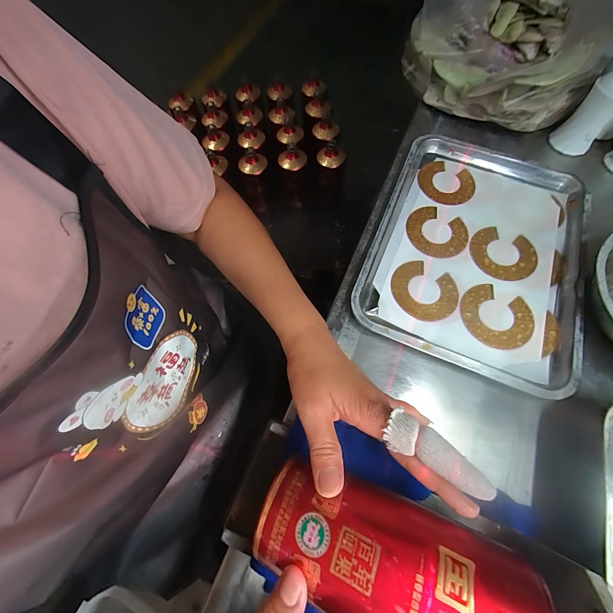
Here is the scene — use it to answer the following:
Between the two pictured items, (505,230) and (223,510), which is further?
(505,230)

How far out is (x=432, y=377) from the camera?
1.053ft

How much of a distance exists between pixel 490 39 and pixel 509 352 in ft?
1.57

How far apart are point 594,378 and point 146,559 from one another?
0.54 meters

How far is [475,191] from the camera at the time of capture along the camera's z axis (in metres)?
0.42

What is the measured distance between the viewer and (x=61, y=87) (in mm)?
161

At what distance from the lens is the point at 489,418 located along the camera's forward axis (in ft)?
1.01

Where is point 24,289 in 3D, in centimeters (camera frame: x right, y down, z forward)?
(-14.9, -0.9, 14.9)

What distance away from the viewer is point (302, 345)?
23.5cm

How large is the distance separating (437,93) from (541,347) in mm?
437

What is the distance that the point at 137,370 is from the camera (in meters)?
0.20

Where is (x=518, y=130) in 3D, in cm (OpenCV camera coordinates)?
(34.5, -28.6, 45.8)

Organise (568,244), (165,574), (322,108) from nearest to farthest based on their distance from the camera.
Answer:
1. (165,574)
2. (568,244)
3. (322,108)

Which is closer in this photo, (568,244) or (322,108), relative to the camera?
(568,244)

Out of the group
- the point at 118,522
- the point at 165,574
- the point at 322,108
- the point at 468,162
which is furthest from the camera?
the point at 322,108

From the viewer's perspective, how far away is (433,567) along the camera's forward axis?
0.16 meters

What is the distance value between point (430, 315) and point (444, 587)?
25.1 centimetres

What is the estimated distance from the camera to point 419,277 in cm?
36.9

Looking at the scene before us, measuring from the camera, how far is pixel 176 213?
0.28m

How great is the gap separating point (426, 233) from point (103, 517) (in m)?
0.44

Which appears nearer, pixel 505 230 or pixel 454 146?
pixel 505 230

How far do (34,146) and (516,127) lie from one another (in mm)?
602

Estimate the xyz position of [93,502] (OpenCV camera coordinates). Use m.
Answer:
(-0.133, 0.123, 0.176)
